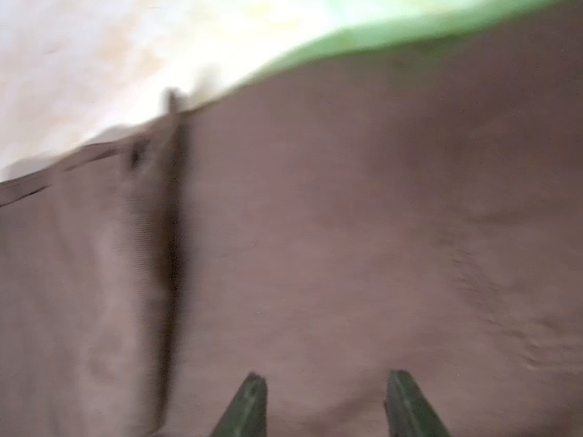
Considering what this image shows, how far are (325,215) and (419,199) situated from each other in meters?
0.052

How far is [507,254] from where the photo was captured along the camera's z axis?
15.7 cm

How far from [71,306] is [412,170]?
286mm

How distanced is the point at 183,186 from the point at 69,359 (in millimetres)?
182

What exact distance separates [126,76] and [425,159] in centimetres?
26.9

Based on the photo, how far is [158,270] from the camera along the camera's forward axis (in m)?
0.222

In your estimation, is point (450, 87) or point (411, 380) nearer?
point (411, 380)

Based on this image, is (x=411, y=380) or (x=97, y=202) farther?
(x=97, y=202)

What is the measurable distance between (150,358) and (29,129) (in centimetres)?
28.9

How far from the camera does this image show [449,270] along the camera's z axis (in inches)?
6.65

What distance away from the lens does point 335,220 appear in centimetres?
19.2

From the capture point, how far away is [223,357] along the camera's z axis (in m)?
0.229

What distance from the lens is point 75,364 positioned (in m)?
0.296

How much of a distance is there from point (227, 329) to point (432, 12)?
0.709ft

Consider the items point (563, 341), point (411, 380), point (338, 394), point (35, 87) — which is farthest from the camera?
point (35, 87)

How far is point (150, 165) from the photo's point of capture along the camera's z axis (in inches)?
9.17

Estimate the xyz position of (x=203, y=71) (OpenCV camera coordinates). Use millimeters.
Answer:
(-66, -106, 270)

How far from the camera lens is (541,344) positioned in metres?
0.150

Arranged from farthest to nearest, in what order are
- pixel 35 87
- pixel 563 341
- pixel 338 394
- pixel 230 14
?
pixel 35 87, pixel 230 14, pixel 338 394, pixel 563 341

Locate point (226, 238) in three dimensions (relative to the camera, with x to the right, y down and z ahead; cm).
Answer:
(-3.9, 1.1, 22.2)

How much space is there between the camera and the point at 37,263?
33.2cm

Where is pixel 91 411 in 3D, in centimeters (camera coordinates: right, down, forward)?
(-14.9, 13.5, 28.0)

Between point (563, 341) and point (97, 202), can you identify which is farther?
point (97, 202)
